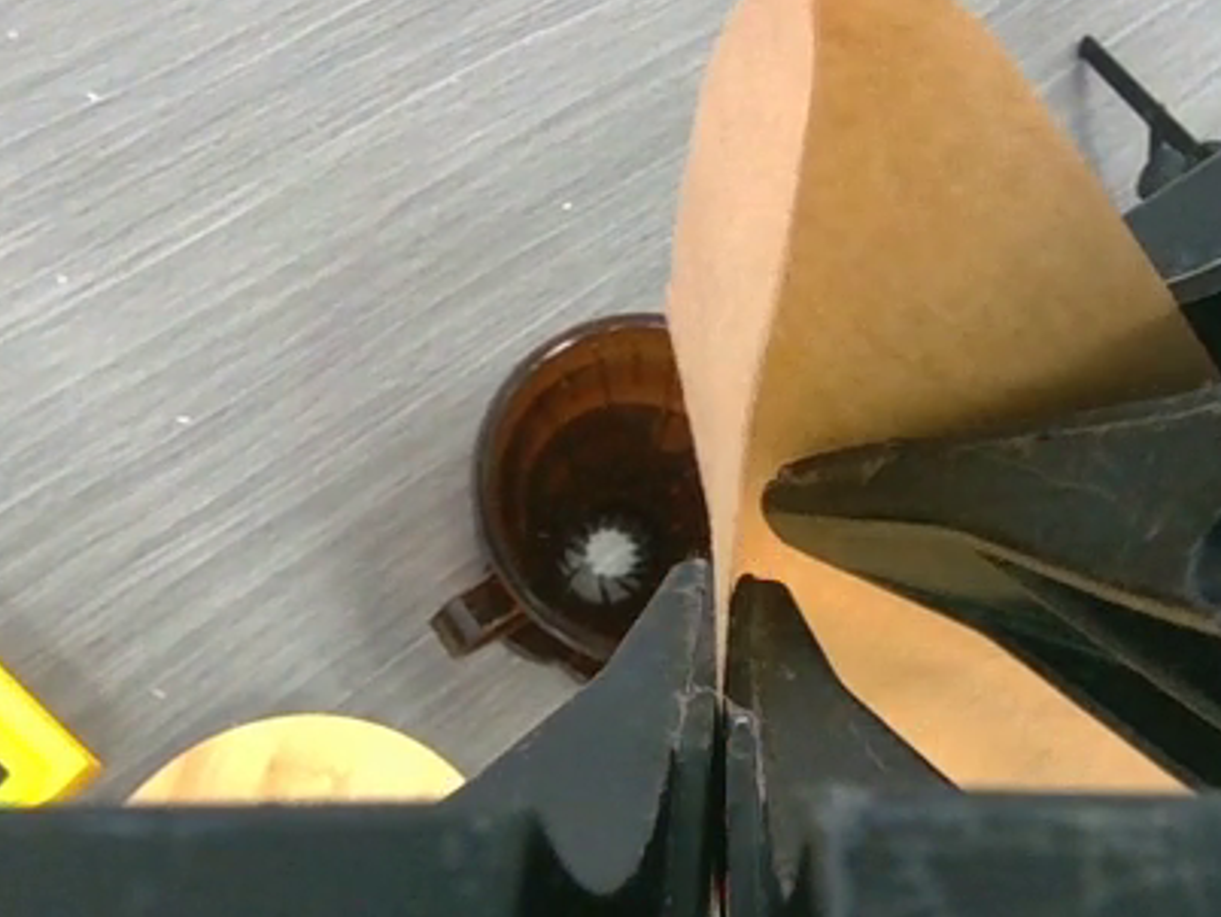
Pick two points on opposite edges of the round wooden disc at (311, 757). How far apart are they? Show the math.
True span ≈ 7.4 cm
Edges: (173, 760), (441, 756)
Apparent span = √((441 − 173)² + (760 − 756)²) = 268 px
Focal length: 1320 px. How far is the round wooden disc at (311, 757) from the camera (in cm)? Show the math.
Distance = focal length × true span / apparent span = 1320 × 7.4 / 268 = 36.4 cm
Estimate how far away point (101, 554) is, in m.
0.408
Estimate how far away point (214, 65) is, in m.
0.471
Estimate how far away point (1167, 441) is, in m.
0.100
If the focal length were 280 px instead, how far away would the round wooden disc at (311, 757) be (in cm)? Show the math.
Distance = focal length × true span / apparent span = 280 × 7.4 / 268 = 7.7 cm
